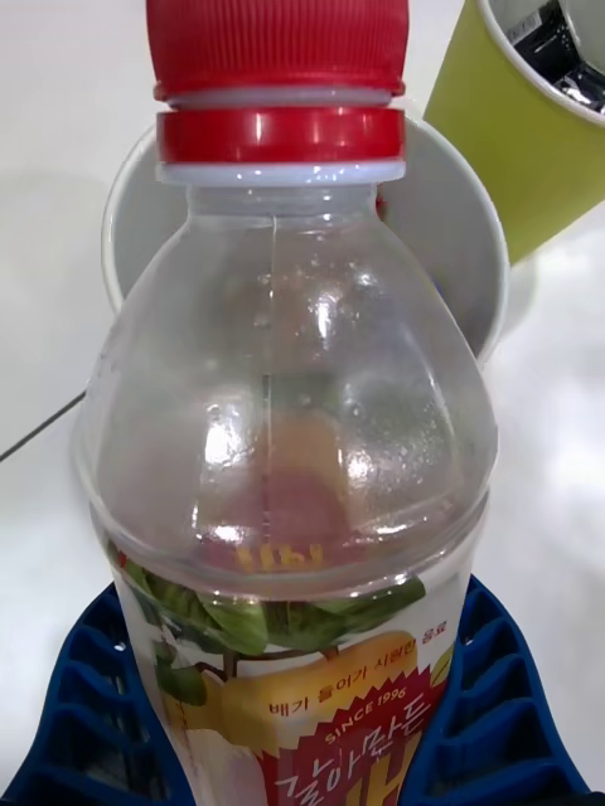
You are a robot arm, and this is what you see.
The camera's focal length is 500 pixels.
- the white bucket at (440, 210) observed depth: 29.9 centimetres
